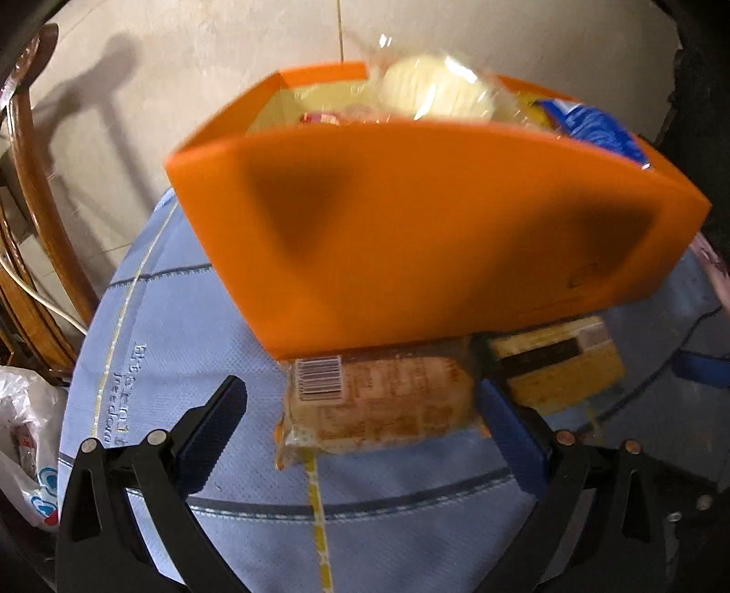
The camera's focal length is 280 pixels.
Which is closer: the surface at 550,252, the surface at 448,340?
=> the surface at 550,252
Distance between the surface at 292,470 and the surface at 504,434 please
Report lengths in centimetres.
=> 9.2 centimetres
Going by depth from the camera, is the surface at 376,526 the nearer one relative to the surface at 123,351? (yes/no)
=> yes
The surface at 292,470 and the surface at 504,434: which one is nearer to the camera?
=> the surface at 504,434
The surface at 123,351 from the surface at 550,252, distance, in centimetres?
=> 25.3 centimetres
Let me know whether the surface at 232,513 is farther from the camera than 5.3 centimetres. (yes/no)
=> yes
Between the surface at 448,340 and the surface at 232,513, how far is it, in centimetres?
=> 13.7 centimetres
